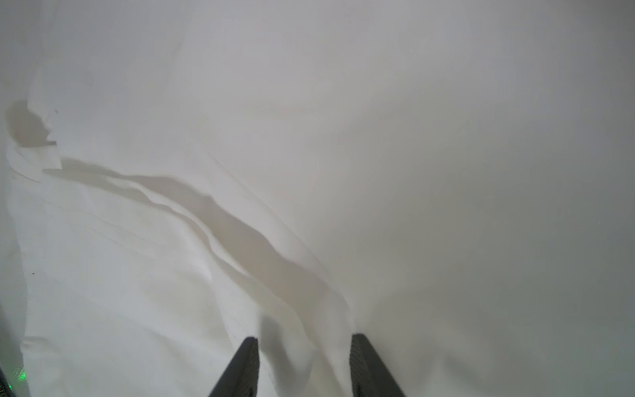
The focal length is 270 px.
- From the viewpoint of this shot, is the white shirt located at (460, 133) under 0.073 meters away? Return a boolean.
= False
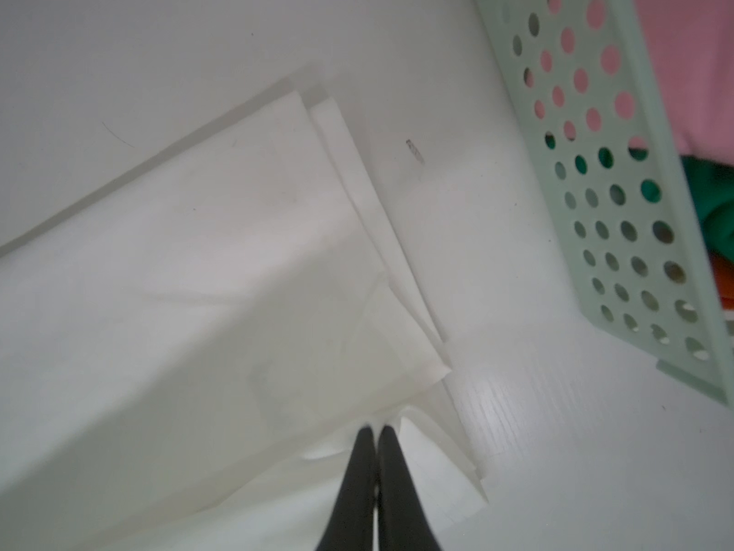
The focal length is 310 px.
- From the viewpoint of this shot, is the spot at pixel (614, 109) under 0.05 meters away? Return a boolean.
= False
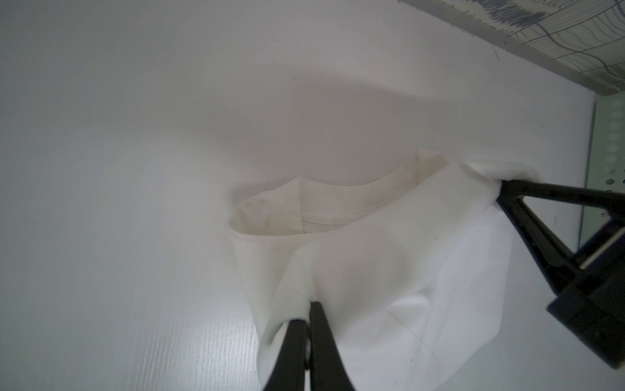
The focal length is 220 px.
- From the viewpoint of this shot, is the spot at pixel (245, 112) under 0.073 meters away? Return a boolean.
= False
